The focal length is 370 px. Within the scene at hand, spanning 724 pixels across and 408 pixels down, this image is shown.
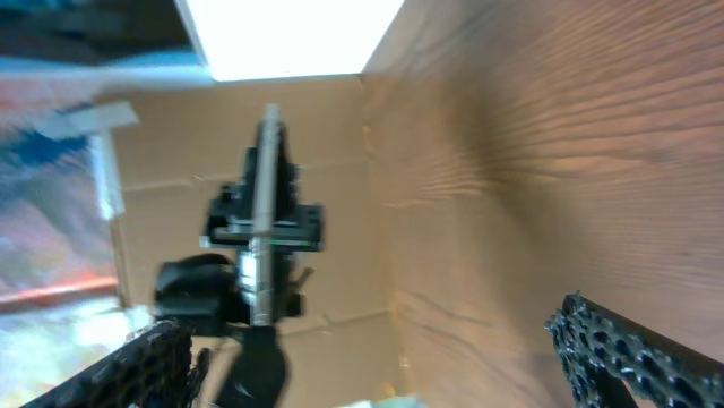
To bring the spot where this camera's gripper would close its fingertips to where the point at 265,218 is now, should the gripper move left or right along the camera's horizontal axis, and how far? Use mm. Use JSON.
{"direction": "left", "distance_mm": 68}

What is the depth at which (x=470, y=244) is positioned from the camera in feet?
1.747

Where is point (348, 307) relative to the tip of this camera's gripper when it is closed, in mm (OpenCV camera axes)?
(-24, 223, 802)

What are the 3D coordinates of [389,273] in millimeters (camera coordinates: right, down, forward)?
(78, 179, 923)

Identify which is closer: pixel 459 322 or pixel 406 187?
pixel 459 322

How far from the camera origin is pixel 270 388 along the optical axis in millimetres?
313

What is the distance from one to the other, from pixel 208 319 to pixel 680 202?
374 mm

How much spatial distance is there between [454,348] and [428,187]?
0.919 feet

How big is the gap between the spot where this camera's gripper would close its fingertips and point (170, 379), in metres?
0.047

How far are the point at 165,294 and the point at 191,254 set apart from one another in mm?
495

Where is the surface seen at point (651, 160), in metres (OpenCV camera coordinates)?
(0.214, -0.031, 0.266)

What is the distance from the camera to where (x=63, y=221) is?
0.716 metres

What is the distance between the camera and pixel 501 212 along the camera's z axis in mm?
447

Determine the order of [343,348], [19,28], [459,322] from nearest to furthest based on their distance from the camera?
[459,322], [19,28], [343,348]

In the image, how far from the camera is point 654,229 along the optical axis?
0.888ft

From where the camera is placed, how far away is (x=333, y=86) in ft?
2.959

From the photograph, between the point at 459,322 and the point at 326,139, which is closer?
the point at 459,322

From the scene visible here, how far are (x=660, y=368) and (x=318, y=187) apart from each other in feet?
2.748

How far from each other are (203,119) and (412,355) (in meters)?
0.707

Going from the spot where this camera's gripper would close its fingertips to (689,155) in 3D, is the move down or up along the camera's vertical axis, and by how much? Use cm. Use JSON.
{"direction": "up", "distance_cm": 6.6}

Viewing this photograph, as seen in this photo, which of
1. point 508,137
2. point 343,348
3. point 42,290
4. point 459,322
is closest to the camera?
point 508,137

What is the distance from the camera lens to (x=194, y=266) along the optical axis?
33.6 cm

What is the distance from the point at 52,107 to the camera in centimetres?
71.2

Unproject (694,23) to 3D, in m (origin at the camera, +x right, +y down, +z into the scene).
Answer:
(0.212, -0.113, 0.230)

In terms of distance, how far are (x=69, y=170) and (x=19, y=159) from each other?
0.269 feet

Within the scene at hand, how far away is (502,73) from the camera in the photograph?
16.16 inches

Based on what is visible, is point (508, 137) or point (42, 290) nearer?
point (508, 137)
